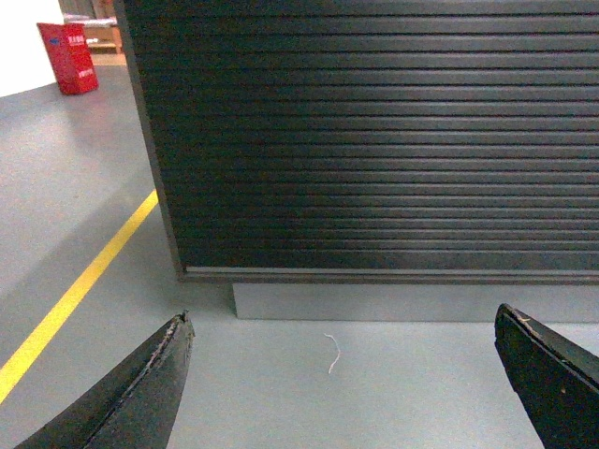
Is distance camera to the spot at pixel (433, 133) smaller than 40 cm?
No
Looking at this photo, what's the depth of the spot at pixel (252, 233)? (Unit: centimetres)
Roughly 71 cm.
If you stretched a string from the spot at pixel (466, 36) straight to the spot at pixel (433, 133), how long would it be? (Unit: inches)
The distance is about 6 in.
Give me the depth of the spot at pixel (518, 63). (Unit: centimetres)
I'd estimate 55 cm.
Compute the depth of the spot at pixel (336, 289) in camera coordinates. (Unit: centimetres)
It's about 83 cm away.
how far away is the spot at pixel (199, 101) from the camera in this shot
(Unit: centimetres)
I'd say 59 cm.
